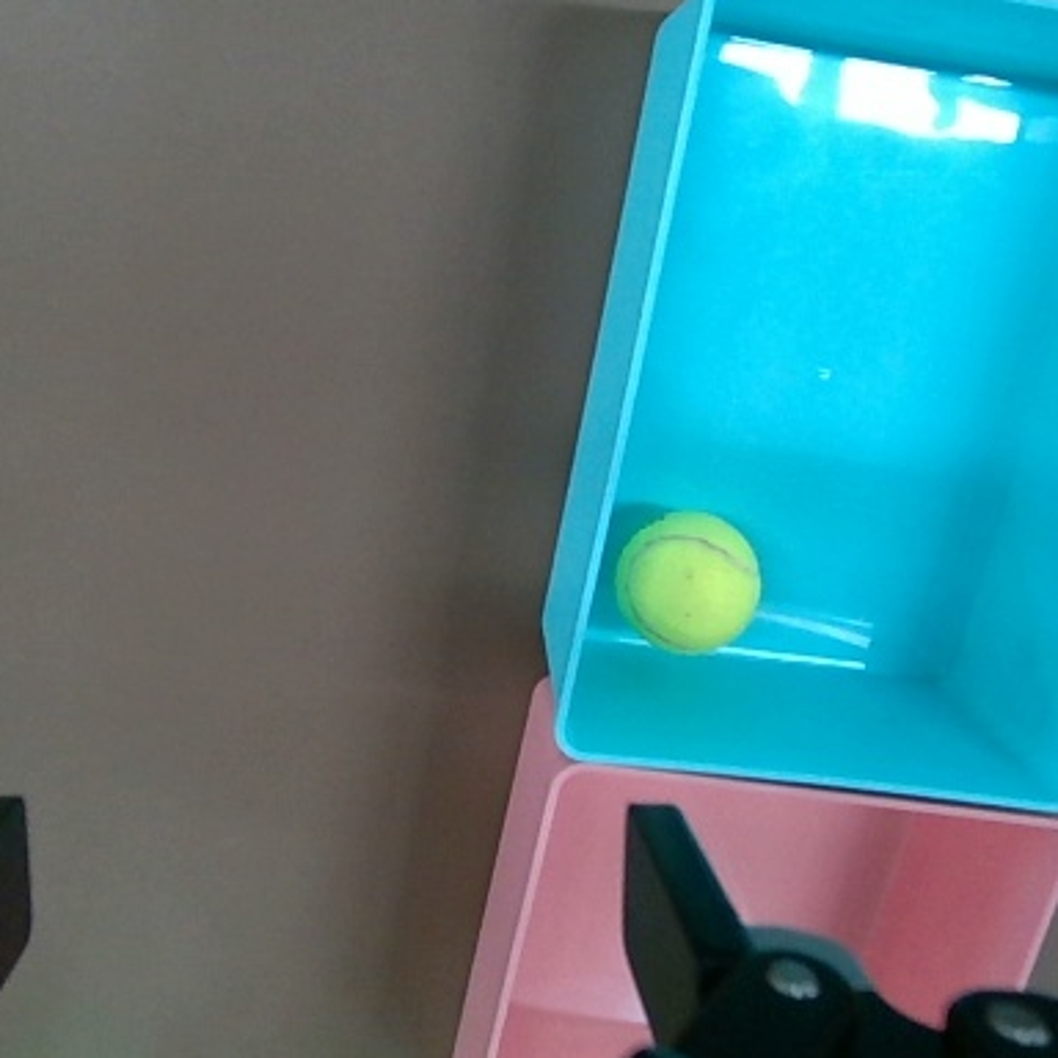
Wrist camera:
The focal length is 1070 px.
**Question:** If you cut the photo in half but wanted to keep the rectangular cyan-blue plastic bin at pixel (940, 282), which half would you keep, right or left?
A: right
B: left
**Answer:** A

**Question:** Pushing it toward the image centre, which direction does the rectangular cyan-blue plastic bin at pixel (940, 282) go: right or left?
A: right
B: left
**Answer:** B

